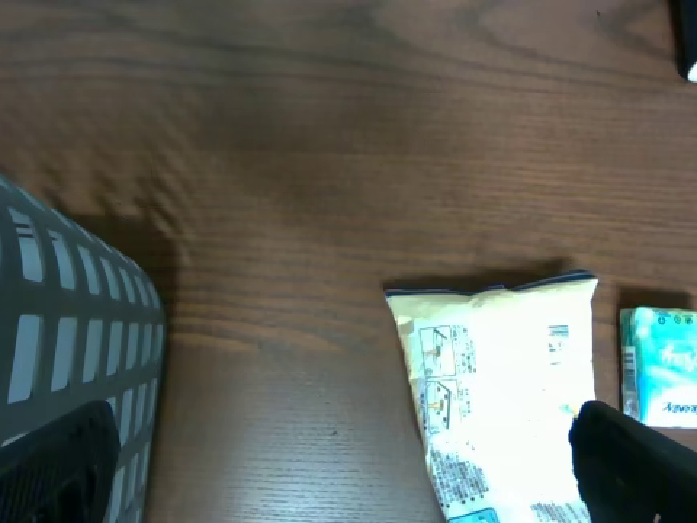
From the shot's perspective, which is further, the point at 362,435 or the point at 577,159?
the point at 577,159

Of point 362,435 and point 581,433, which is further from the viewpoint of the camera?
point 362,435

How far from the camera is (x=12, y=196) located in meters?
0.155

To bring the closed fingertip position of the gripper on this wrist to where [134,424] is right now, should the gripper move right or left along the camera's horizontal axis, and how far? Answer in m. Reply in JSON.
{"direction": "left", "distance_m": 0.115}

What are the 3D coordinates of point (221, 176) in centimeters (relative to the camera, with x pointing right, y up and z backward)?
(-9.2, 6.1, -33.8)

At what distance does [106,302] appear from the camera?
208 mm

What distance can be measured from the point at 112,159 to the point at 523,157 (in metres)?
0.299

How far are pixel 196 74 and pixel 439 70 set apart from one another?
181mm

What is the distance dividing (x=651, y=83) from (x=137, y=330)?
15.62 inches

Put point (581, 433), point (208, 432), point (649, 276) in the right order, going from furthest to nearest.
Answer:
point (649, 276) > point (208, 432) > point (581, 433)

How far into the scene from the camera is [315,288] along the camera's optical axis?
0.328 m

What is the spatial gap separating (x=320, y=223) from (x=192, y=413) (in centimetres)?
15.6

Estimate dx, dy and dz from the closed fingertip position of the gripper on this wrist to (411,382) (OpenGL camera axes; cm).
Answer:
(4.2, -4.2, -19.9)

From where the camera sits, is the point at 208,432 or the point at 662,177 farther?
the point at 662,177

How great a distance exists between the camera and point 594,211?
13.43 inches

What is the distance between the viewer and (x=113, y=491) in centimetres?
23.3

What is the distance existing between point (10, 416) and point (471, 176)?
0.299 metres

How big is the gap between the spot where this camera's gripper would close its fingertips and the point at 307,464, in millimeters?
239

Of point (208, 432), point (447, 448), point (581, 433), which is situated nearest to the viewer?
point (581, 433)

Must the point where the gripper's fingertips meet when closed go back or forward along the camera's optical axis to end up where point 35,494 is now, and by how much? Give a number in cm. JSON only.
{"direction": "back", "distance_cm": 2.1}

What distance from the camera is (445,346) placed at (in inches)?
11.32

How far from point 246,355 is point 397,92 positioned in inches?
8.63

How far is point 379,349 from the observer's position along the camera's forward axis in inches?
12.72

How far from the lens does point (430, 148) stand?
0.345 m

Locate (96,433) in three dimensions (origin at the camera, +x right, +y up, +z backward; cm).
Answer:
(-4.9, -3.3, -9.0)

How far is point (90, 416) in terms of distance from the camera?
8.8cm

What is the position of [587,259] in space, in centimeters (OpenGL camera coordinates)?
(16.9, 0.1, -33.6)
